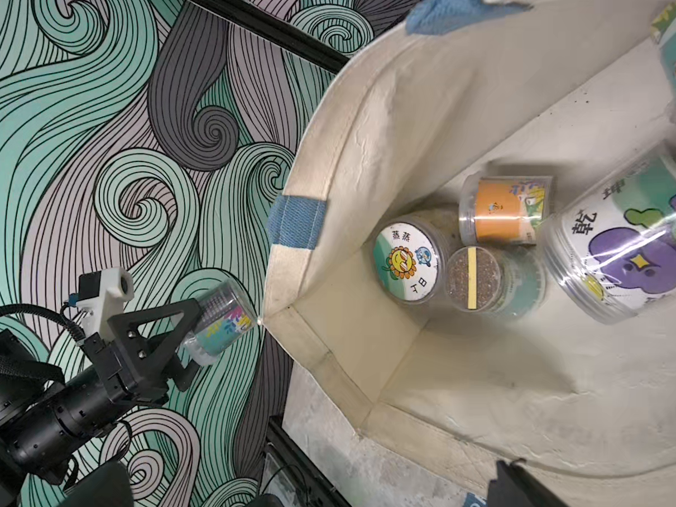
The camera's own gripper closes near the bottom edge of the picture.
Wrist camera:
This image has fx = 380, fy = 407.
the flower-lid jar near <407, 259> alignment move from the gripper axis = right 100 millimeters, down 63 millimeters
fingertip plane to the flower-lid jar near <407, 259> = 271 millimeters
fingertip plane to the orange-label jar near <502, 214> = 250 millimeters
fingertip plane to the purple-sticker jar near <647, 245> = 145 millimeters
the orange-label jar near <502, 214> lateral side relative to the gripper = right
